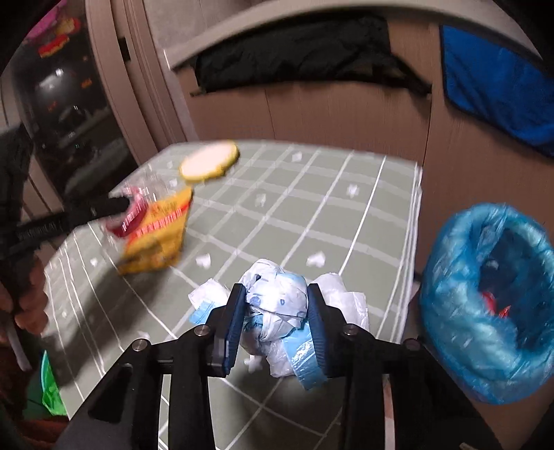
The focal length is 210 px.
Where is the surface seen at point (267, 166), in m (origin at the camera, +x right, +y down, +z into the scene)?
(-0.011, -0.099, 0.298)

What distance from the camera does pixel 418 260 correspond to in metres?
0.54

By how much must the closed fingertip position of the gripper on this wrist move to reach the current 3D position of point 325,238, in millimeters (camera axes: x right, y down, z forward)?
(44, -33, 64)

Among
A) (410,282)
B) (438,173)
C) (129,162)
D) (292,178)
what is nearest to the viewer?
(410,282)

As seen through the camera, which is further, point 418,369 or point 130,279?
point 130,279

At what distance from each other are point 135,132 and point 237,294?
95.3 centimetres

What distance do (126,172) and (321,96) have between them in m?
1.15

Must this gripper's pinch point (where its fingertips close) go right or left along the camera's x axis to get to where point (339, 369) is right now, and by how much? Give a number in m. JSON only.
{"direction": "right", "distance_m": 0.022}

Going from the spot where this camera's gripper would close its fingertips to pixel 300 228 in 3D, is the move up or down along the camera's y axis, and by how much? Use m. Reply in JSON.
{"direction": "up", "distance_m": 0.042}

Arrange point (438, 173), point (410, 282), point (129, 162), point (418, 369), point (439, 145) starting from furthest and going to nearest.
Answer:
point (129, 162), point (438, 173), point (439, 145), point (410, 282), point (418, 369)

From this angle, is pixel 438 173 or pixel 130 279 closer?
pixel 130 279

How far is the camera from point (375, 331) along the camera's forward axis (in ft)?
0.43

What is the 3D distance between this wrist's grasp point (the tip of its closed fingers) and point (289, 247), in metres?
0.07

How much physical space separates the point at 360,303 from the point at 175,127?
1003 millimetres

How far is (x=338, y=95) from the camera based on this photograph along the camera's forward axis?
393 mm

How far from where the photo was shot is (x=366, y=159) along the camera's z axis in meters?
0.26

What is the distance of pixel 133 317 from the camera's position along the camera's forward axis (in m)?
0.17

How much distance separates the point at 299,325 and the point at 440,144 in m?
0.44

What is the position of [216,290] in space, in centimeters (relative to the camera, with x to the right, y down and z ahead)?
(-3.8, 3.6, 13.2)

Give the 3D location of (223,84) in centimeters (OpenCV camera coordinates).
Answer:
(-17.1, -49.5, 56.1)

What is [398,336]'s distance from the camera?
0.432 feet

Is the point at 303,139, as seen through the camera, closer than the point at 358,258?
No

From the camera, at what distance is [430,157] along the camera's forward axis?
0.34 metres

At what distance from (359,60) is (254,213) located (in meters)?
0.38

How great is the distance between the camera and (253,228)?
221 millimetres

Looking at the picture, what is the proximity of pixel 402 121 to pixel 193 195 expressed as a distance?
0.42m

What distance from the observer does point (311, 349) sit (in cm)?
10.2
